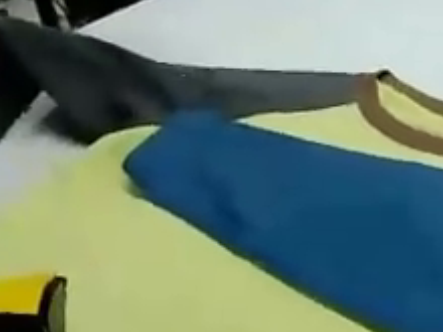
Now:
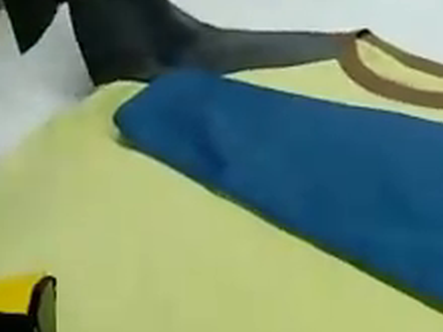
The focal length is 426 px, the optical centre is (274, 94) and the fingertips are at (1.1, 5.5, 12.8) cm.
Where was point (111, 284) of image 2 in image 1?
out of view
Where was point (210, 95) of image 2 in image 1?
[224, 142]
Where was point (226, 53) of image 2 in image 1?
[239, 95]
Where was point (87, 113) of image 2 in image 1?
[95, 158]
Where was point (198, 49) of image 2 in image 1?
[209, 92]
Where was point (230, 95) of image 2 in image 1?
[246, 143]
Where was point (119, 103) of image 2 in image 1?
[129, 149]
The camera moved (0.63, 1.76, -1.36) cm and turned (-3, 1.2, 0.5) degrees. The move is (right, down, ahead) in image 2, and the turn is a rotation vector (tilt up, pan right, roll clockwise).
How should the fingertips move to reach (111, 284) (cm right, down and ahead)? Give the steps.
Same point in image 1: out of view, so can't triangulate
Estimated depth ≈ 18.4 cm
Right of the camera ≈ -8.0 cm
Down from the camera ≈ 9.4 cm
Offset = (right, down, depth) − fingertips = (-8.0, 9.4, 18.4) − (1.1, 5.5, 12.8) = (-9.1, 3.9, 5.6) cm
Would the fingertips close on that exact spot? no
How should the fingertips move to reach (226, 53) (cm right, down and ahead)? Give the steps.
Same point in image 1: (239, 95)
Lens distortion: small
With the camera's turn undone = (239, 95) rotated by (3, -1.2, -0.5) degrees = (230, 73)
Shift in y = 73 − 53 = 20 px
Pixels from centre = 73 − 94 = -21 px
Depth = (focal length × move down − pixels from centre × move ahead) ÷ shift = (426 × 1.76 − (-21) × (-1.36)) ÷ 20 = (749.76 − 28.56) ÷ 20 = 721.2 ÷ 20 = 36.1 cm
Right of the camera = (x − centre x) × depth ÷ focal length = (226 − 274) × 36.1 ÷ 426 = -4.1 cm
Down from the camera = (y − centre y) × depth ÷ focal length = (53 − 94) × 36.1 ÷ 426 = -3.5 cm
Offset = (right, down, depth) − fingertips = (-4.1, -3.5, 36.1) − (1.1, 5.5, 12.8) = (-5.2, -9.0, 23.3) cm
Would the fingertips close on that exact spot? no
